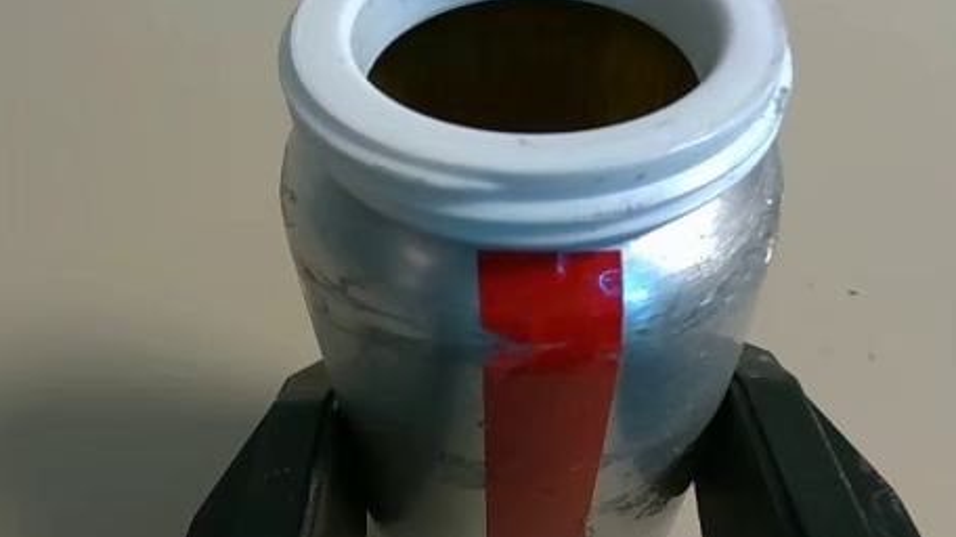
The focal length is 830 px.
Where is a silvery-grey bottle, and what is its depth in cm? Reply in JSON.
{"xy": [537, 91], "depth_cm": 9.6}
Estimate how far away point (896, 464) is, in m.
0.18
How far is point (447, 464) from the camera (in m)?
0.09
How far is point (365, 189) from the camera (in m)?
0.07
